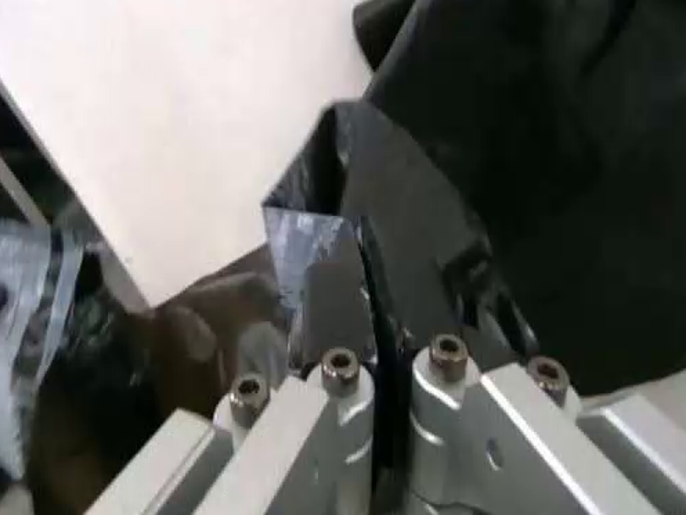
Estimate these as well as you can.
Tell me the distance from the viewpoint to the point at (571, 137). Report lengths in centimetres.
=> The depth is 29.9 cm.
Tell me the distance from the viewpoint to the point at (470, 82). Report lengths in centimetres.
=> The depth is 30.6 cm.
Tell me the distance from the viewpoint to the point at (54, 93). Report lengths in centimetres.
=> The depth is 61.1 cm.
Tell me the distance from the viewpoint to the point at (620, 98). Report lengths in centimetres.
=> The depth is 27.6 cm.
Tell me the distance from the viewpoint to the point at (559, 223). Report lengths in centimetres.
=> The depth is 34.1 cm.
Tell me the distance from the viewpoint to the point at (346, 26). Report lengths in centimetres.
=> The depth is 36.4 cm.
